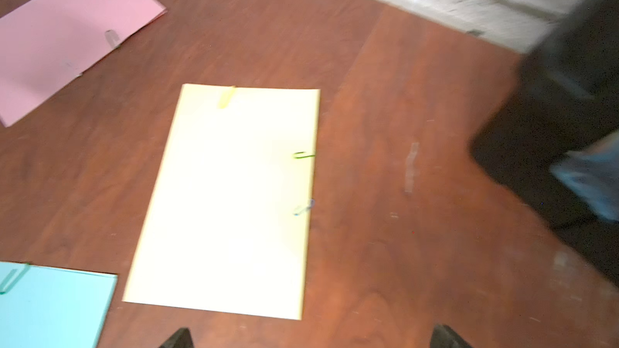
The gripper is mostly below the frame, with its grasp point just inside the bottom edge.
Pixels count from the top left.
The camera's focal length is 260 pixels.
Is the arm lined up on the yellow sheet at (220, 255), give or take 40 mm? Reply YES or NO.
NO
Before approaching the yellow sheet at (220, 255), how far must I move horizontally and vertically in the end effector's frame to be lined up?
left: 8.4 cm, down: 5.9 cm
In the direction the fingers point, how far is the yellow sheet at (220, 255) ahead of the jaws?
11.9 cm
